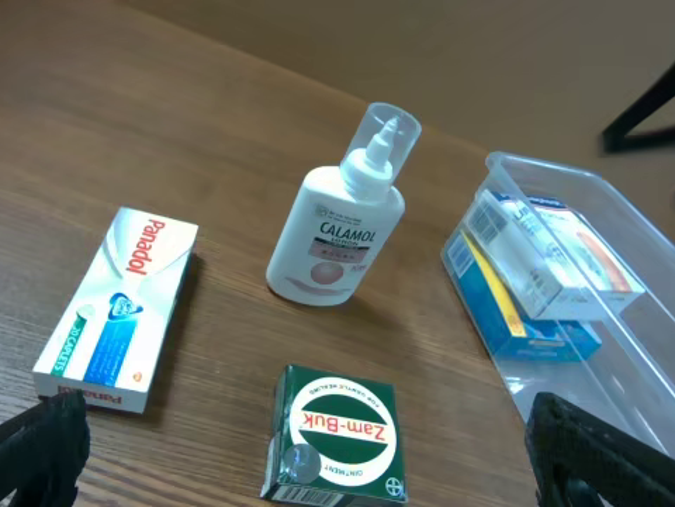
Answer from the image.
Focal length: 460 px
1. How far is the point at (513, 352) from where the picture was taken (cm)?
33.3
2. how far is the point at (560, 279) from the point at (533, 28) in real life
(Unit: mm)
357
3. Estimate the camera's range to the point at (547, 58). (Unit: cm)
54.0
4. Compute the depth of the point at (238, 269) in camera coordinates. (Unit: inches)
12.2
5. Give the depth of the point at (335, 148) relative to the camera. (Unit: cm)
47.8
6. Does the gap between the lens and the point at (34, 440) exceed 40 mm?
Yes.
